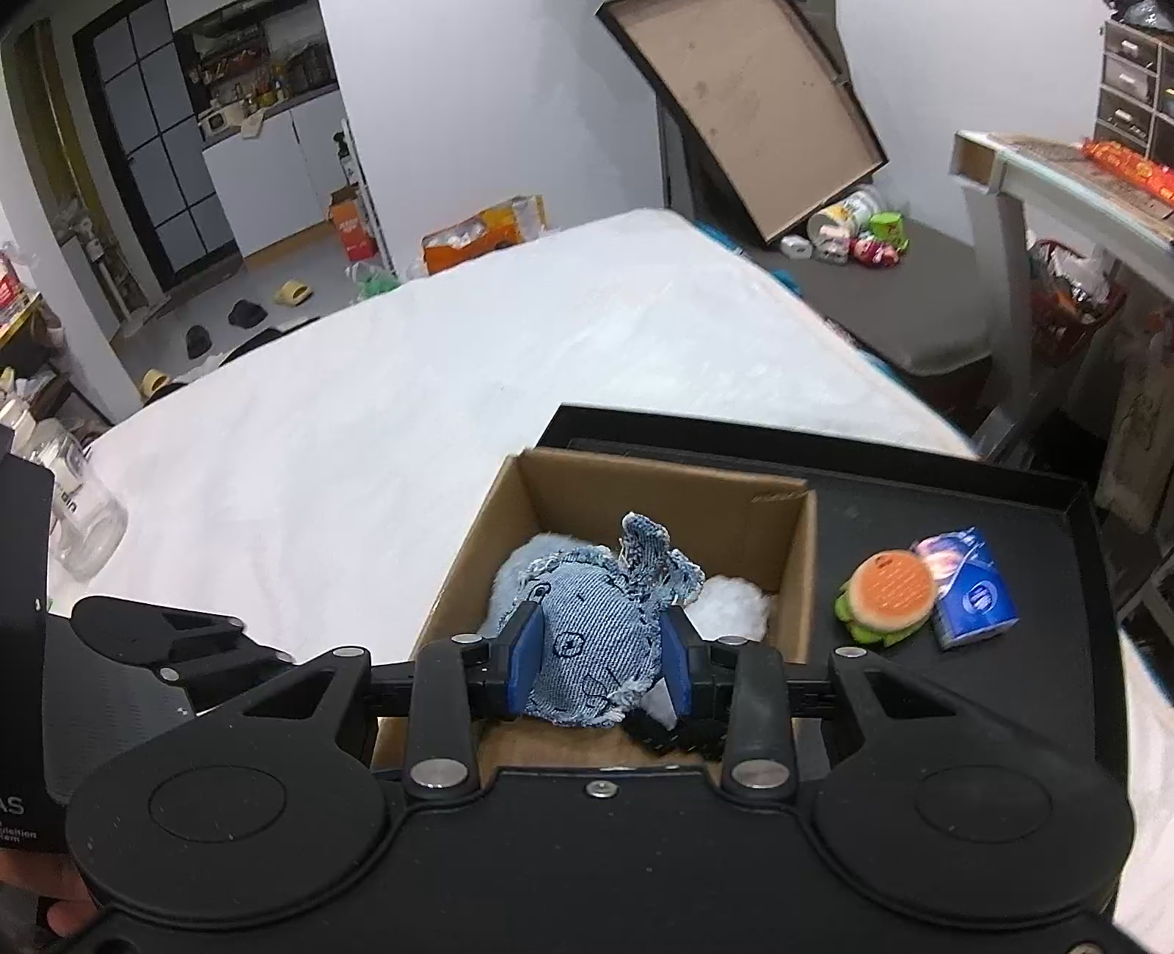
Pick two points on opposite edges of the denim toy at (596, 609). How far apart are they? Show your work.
Actual size: about 6.0 cm
Opposite edges: (544, 719), (642, 515)
Size in the image = sqrt((642 - 544)^2 + (719 - 515)^2) = 226 px
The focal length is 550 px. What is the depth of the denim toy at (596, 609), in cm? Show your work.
Depth = focal length * actual size / size in the image = 550 * 6.0 / 226 = 14.6 cm
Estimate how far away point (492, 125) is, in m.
1.29
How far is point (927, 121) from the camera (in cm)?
64.9
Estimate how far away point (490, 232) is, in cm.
133.4
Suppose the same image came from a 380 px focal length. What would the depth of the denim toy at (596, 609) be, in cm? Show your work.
Depth = focal length * actual size / size in the image = 380 * 6.0 / 226 = 10.1 cm
